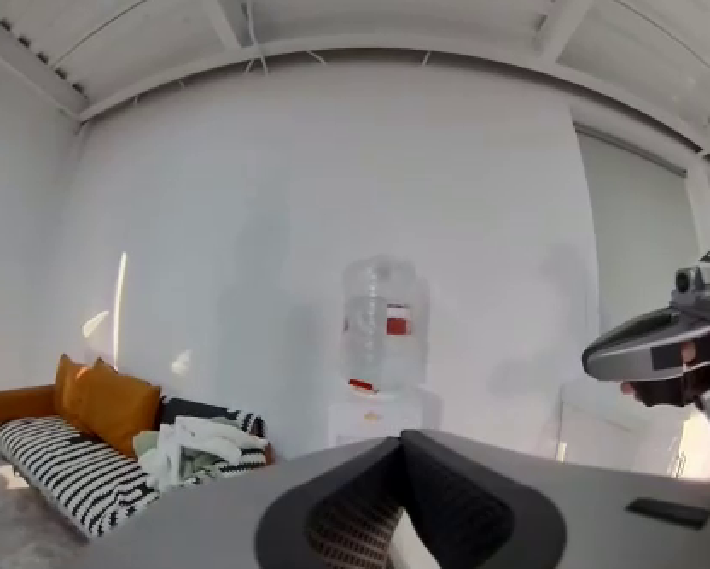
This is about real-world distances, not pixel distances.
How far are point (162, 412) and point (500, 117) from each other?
2346 mm

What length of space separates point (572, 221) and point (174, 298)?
2.099m

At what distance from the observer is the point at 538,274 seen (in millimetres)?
1020

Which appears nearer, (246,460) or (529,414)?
(246,460)

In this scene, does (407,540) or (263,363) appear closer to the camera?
(407,540)

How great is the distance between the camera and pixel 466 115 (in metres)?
1.207

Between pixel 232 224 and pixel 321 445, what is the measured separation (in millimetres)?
1137

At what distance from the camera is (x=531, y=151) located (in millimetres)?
1129

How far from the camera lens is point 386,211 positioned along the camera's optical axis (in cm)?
116.6

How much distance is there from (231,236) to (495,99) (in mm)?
1642

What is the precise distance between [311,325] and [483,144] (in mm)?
1248

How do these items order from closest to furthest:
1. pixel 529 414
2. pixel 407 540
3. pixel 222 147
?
1. pixel 407 540
2. pixel 529 414
3. pixel 222 147

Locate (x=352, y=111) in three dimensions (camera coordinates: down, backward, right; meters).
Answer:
(-0.945, -1.294, -0.035)

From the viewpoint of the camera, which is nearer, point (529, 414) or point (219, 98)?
point (529, 414)

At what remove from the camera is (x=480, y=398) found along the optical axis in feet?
3.152

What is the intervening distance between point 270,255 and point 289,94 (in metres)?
1.016

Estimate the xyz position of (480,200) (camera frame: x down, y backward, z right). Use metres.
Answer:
(-0.409, -1.115, 0.584)

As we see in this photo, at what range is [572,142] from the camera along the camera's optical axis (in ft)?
3.655

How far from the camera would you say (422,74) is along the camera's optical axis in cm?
129.1

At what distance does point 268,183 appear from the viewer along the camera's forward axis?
50.47 inches

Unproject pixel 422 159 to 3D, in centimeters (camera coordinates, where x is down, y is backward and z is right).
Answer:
(-62.1, -118.9, 31.8)

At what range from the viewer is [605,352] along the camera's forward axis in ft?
0.452

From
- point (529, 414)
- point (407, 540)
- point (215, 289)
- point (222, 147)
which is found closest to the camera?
point (407, 540)
